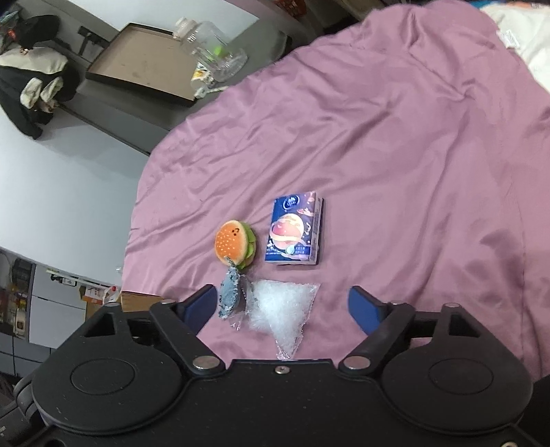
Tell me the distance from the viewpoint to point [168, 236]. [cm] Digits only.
45.0
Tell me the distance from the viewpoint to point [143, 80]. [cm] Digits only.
63.1
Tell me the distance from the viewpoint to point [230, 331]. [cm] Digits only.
28.1
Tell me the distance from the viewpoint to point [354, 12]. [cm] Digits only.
51.5
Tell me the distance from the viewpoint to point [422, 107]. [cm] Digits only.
22.7
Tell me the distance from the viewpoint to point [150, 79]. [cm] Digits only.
64.8
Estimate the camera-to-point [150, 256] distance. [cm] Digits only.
47.9
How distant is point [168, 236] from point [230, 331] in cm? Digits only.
25.0
